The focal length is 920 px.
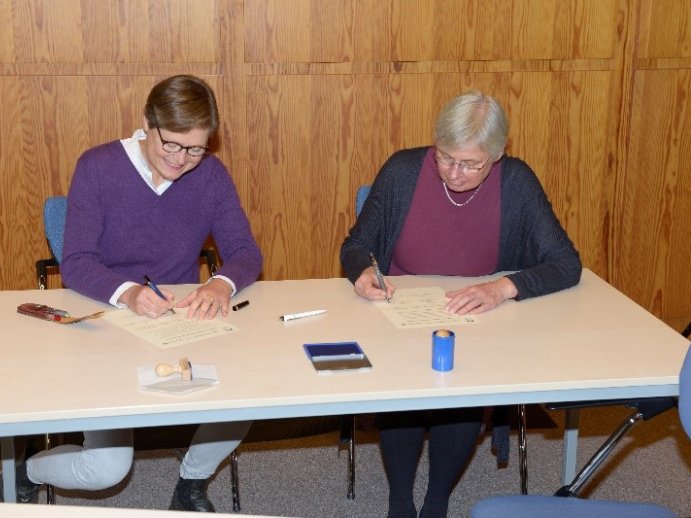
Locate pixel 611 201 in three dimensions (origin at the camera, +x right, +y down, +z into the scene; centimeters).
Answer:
(123, -27, 428)

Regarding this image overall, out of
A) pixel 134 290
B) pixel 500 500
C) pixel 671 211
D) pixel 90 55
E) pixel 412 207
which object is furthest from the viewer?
pixel 671 211

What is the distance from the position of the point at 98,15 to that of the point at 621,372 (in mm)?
2537

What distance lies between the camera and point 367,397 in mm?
1964

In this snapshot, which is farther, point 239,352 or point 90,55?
point 90,55

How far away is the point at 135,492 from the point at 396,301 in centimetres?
114

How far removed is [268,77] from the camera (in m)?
3.84

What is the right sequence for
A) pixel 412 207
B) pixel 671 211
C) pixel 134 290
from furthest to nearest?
1. pixel 671 211
2. pixel 412 207
3. pixel 134 290

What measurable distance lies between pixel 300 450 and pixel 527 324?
1.22 meters

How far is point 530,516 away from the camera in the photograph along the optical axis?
1945 mm

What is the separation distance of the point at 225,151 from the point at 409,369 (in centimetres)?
204

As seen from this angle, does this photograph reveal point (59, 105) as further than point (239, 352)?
Yes

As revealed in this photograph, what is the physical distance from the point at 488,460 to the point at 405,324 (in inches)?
43.6

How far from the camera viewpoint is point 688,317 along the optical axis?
4.50m

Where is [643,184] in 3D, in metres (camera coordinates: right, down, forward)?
(1.39, -0.35, 4.30)

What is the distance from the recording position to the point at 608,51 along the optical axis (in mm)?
4096

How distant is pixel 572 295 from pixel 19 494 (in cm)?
170

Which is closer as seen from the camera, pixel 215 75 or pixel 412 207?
pixel 412 207

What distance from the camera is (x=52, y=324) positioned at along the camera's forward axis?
7.68ft

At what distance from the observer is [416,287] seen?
271cm

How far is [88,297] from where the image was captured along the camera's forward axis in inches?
100

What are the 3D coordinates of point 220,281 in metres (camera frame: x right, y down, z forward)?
(-0.35, 0.06, 2.58)

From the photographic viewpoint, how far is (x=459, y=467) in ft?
8.73
